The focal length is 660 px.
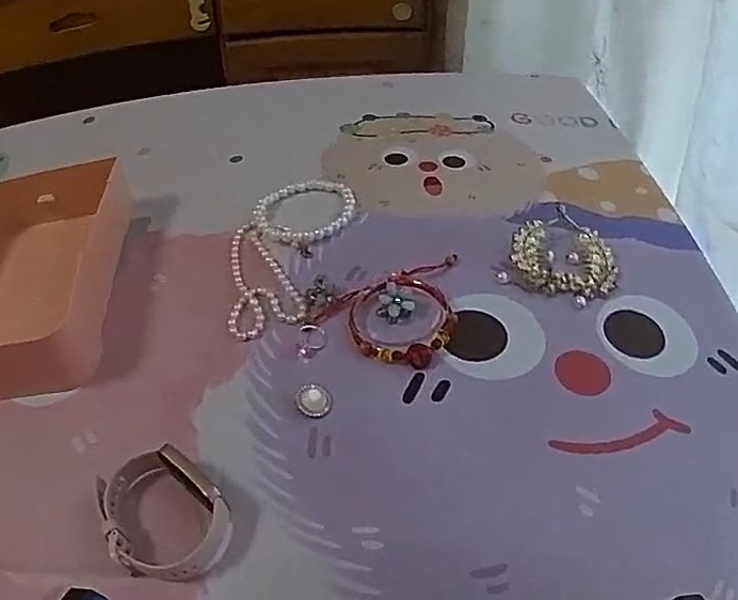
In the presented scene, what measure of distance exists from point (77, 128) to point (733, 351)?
1.982 feet

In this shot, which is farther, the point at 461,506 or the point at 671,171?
the point at 671,171

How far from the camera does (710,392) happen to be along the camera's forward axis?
351 millimetres

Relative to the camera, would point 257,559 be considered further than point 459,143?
No

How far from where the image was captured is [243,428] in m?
0.34

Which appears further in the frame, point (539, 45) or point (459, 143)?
point (539, 45)

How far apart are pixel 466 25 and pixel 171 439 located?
1.997 ft

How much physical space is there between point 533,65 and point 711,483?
554 mm

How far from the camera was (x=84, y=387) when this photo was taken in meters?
0.36

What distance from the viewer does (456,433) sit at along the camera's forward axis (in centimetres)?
33.4

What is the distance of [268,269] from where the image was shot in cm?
43.0

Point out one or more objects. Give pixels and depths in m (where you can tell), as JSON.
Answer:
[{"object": "wooden desk", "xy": [143, 9], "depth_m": 0.985}, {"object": "small round brooch", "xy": [315, 400], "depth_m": 0.348}, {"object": "pearl necklace", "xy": [293, 305]}, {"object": "red beaded bracelet", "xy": [403, 322]}, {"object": "pink watch band", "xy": [170, 516]}, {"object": "empty peach box", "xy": [20, 285], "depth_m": 0.430}]

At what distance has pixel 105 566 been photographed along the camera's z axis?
28.3 centimetres

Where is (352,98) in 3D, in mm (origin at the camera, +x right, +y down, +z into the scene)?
(-16, -192, 602)

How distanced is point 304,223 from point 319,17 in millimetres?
702

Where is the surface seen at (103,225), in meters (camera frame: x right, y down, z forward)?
(-0.176, -0.055, 0.413)

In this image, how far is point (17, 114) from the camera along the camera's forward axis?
1.12m

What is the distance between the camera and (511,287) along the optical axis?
1.354 feet
